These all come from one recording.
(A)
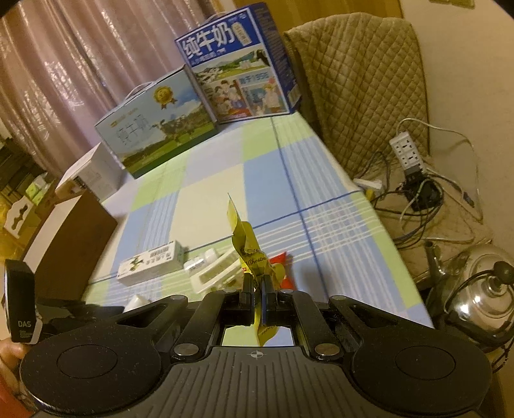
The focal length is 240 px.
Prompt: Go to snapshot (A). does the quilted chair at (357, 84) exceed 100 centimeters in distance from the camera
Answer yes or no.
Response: No

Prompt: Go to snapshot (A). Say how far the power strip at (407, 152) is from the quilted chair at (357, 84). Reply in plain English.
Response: Roughly 26.3 centimeters in a straight line.

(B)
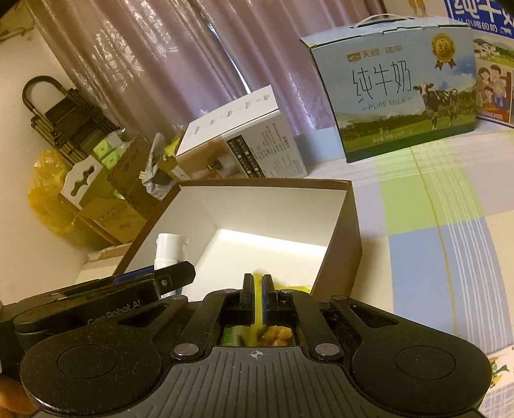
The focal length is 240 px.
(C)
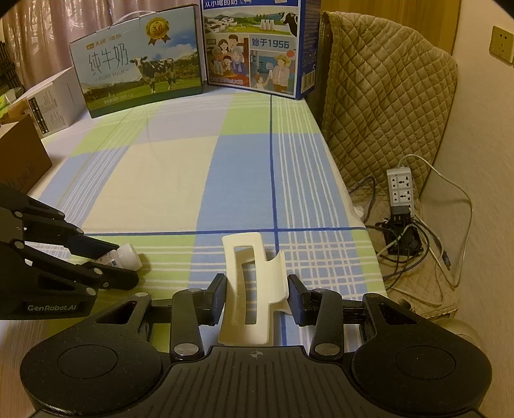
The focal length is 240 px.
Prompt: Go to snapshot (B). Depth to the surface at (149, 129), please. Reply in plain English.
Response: Its depth is about 141.3 centimeters.

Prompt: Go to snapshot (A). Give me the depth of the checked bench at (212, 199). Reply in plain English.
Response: Roughly 41.5 centimeters from the viewpoint.

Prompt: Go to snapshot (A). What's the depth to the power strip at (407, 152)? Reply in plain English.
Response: 61.9 centimeters from the camera.

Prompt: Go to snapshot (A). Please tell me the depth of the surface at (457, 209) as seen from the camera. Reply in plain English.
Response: 52.5 centimeters from the camera.

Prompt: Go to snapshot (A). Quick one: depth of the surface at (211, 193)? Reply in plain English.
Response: The surface at (211, 193) sits about 43.0 centimeters away.

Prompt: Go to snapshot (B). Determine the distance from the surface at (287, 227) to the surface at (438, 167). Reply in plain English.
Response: I get 24.9 centimeters.

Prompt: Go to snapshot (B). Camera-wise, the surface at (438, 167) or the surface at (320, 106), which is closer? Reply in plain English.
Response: The surface at (438, 167) sits closer.

